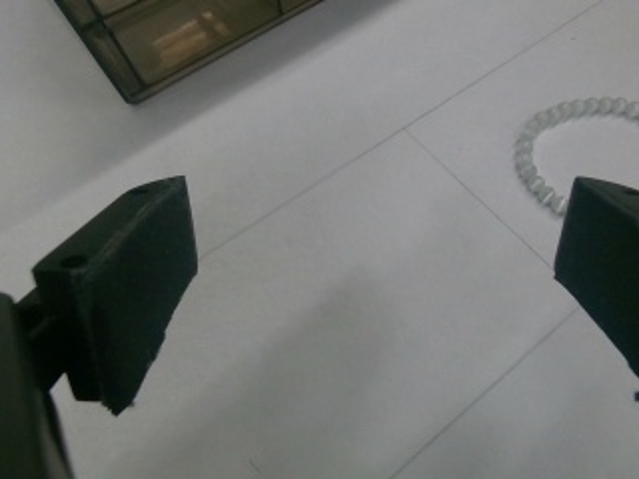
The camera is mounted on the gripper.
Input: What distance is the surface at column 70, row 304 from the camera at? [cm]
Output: I'd estimate 6.6 centimetres.
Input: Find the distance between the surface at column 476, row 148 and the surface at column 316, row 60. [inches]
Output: Estimated: 3.2 inches.
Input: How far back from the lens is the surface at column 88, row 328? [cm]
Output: 6.7 centimetres, roughly.
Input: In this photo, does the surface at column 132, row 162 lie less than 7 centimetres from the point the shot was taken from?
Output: no
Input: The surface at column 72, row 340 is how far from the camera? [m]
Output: Roughly 0.068 metres.
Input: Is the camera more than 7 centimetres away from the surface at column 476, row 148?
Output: yes
